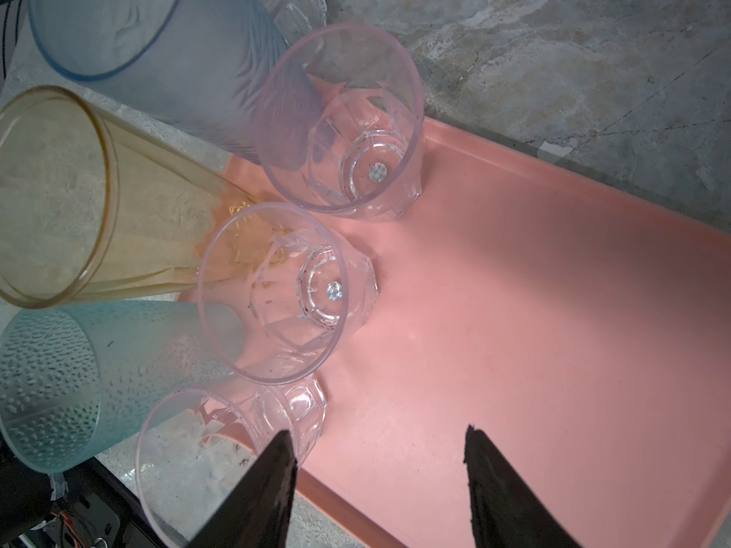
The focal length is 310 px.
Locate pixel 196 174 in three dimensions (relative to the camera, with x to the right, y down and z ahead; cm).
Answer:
(-9.0, -5.0, 16.9)

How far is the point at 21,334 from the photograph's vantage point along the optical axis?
160mm

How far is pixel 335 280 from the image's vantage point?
239 mm

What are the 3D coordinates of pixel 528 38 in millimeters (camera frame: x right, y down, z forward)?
(112, -151, 209)

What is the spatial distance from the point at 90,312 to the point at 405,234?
18.8cm

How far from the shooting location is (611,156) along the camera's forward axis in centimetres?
19.5

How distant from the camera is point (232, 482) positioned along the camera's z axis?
8.46 inches

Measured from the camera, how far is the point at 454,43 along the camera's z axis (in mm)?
223

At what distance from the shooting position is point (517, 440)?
20.5 centimetres

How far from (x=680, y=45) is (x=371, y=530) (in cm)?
36.3

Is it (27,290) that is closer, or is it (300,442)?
(27,290)

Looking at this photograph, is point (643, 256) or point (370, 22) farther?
point (370, 22)

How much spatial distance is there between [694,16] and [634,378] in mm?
212

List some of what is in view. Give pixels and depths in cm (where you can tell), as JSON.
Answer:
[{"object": "blue-grey tumbler", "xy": [152, 58], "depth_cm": 12.4}, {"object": "orange tumbler", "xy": [66, 199]}, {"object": "teal tumbler", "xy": [81, 381], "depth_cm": 15.3}]

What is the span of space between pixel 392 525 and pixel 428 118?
275 mm

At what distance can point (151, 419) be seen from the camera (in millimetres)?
177

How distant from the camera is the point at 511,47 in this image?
0.212 meters

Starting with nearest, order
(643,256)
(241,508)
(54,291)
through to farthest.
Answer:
(241,508)
(54,291)
(643,256)
